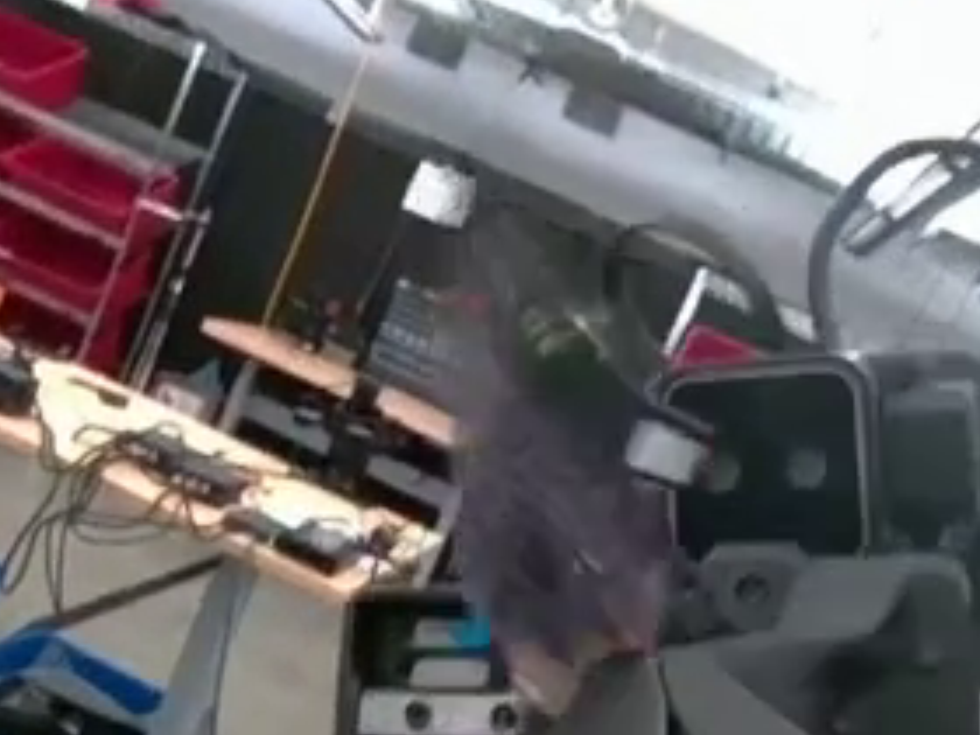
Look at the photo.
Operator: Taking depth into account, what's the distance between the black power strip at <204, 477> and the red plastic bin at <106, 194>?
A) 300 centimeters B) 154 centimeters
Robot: A)
